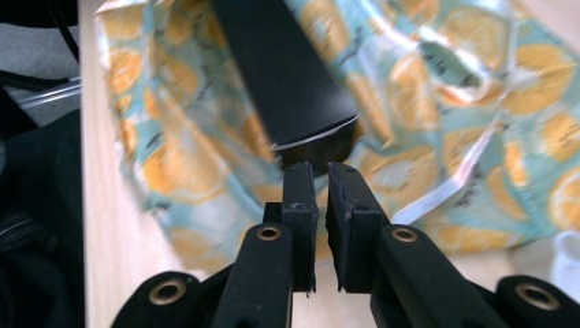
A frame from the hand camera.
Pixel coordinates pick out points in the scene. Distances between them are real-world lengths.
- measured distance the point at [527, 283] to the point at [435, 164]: 12.9 centimeters
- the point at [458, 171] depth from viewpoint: 17.2 centimeters
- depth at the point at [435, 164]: 17.5 centimeters
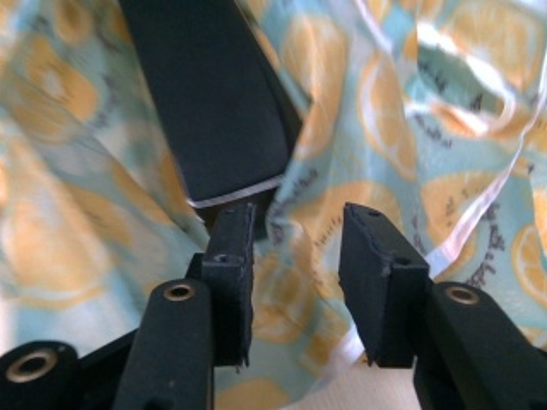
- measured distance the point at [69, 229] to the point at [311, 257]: 11.8 centimeters
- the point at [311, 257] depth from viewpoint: 15.4 centimeters
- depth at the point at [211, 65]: 15.5 centimeters
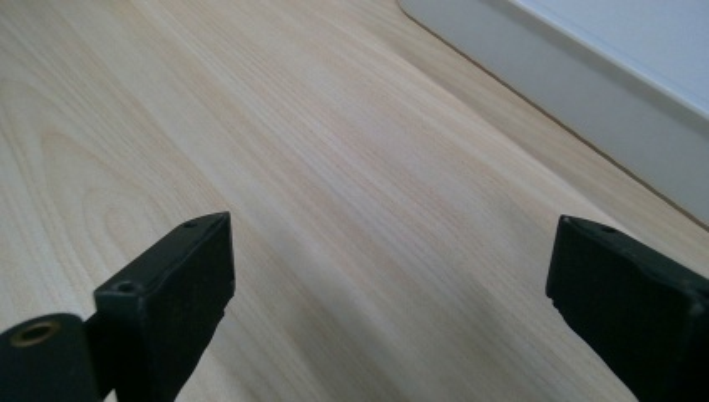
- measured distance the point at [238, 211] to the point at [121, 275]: 7.6 centimeters
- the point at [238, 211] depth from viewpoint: 13.8 centimeters
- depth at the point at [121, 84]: 16.6 centimeters
